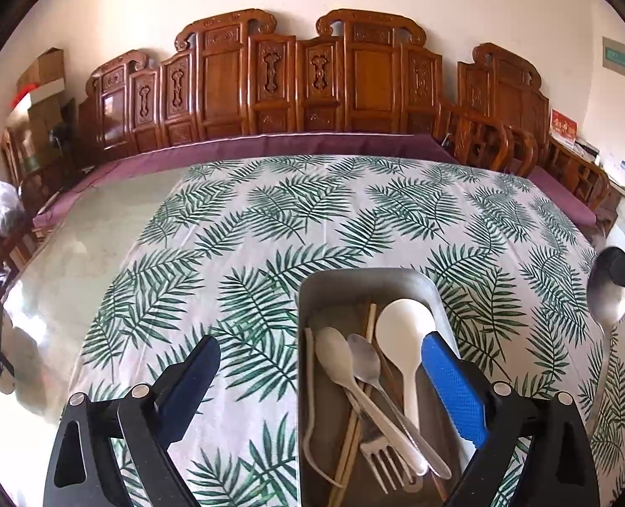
distance from the surface at column 461, row 280 to the surface at column 392, row 51 is roughly 1165 mm
By my estimate, the surface at column 246, row 476 is 139 mm from the camera.
Between the surface at column 461, row 280 and the surface at column 438, row 209, the object deeper in the scene is the surface at column 438, row 209.
The surface at column 392, row 51 sits 892 mm from the camera.
The segment joining the surface at column 246, row 476 and the surface at column 438, row 209 has a length of 448 mm.
Between the surface at column 542, row 259 and the surface at column 302, row 75, the greater distance from the camera belongs to the surface at column 302, row 75.
